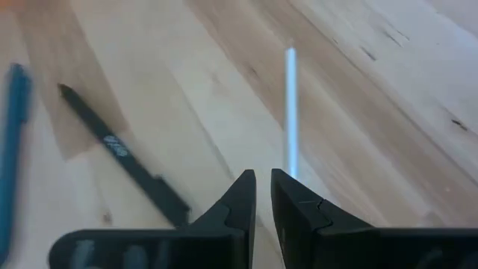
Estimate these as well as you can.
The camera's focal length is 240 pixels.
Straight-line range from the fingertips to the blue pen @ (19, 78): 19.9 cm.
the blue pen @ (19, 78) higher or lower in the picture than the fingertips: Higher.
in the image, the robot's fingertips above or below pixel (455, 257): Above.
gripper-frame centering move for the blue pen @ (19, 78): Left: 17.6 cm, up: 3.2 cm.
